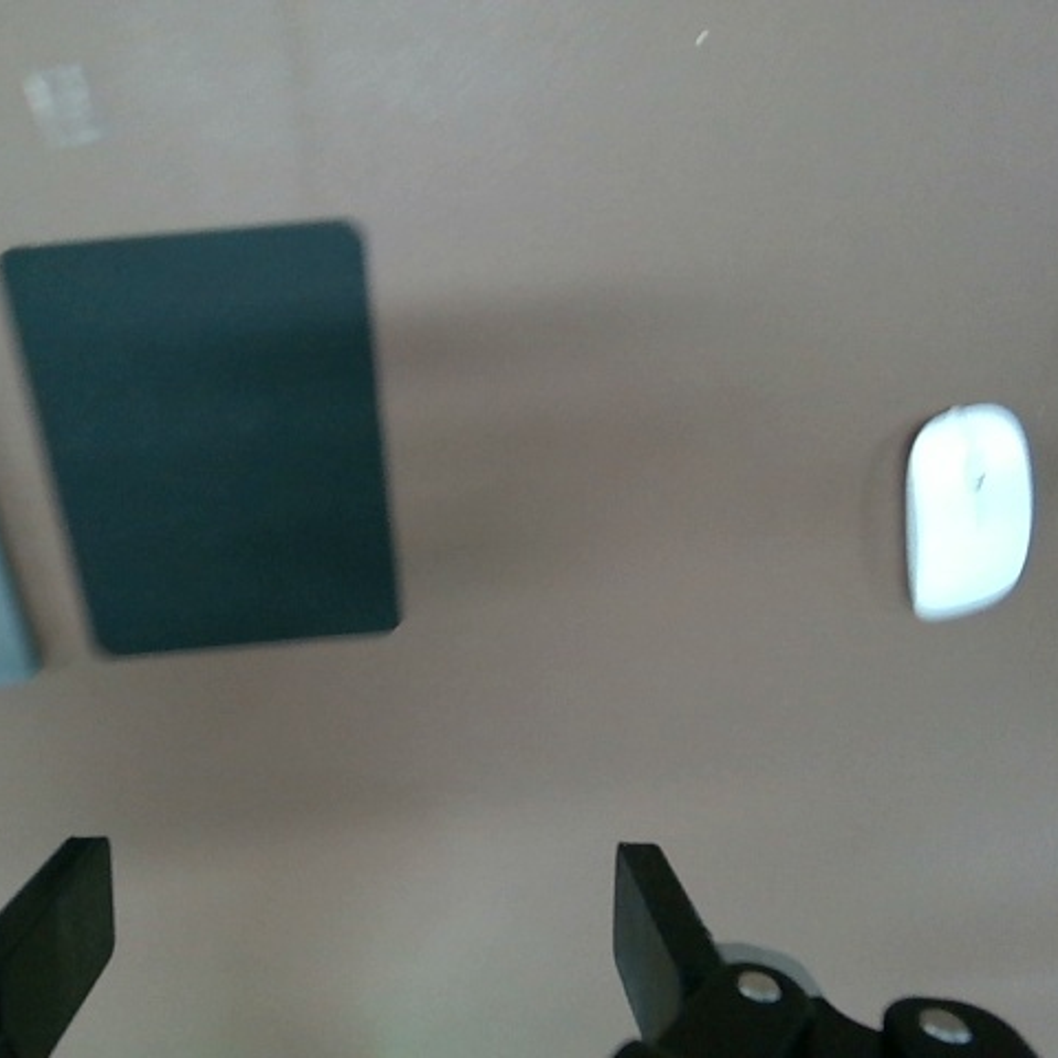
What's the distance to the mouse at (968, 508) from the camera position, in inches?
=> 17.1
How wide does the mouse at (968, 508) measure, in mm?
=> 68
